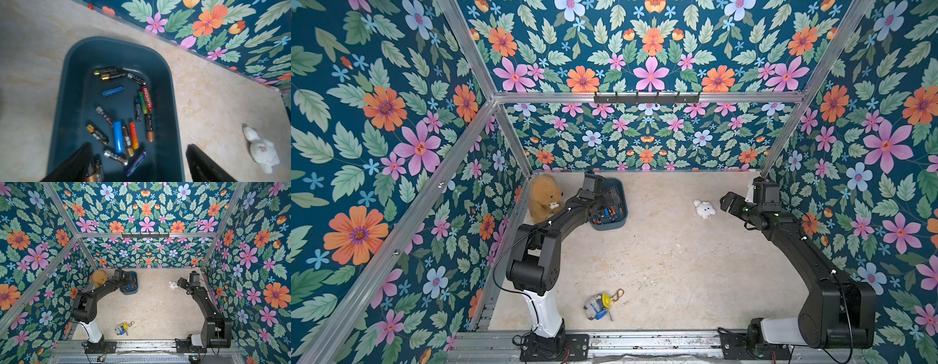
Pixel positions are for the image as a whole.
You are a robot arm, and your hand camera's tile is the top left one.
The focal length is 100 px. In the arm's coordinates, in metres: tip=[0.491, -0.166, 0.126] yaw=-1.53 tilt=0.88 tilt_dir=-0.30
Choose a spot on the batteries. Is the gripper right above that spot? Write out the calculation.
Batteries: pixel (118, 136)
Going straight down, the gripper lands at: (122, 139)
Gap right in the image ~ -0.008 m
Gap up in the image ~ 0.006 m
Image right, in the arm's axes = (cos(yaw), sin(yaw)) = (cos(-1.53), sin(-1.53)) = (0.041, -0.999)
Image up, in the arm's axes = (-sin(yaw), cos(yaw)) = (0.999, 0.041)
Move = gap right * image right + gap up * image up = -0.008 * (0.041, -0.999) + 0.006 * (0.999, 0.041) = (0.006, 0.008) m
New position = tip + move = (0.491, -0.166) + (0.006, 0.008) = (0.497, -0.158) m
Length of the move = sqrt(0.006**2 + 0.008**2) = 0.010 m
Lined up (within 0.02 m)? 0.010 < 0.02, so yes
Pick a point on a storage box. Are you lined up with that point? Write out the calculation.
Storage box: pixel (71, 82)
Going straight down, the gripper lands at: (122, 139)
Gap right in the image ~ -0.085 m
Gap up in the image ~ 0.078 m
Image right, in the arm's axes = (cos(yaw), sin(yaw)) = (cos(-1.53), sin(-1.53)) = (0.041, -0.999)
Image up, in the arm's axes = (-sin(yaw), cos(yaw)) = (0.999, 0.041)
Move = gap right * image right + gap up * image up = -0.085 * (0.041, -0.999) + 0.078 * (0.999, 0.041) = (0.074, 0.088) m
New position = tip + move = (0.491, -0.166) + (0.074, 0.088) = (0.565, -0.078) m
Length of the move = sqrt(0.074**2 + 0.088**2) = 0.115 m
Lined up (within 0.02 m)? 0.115 >= 0.02, so no
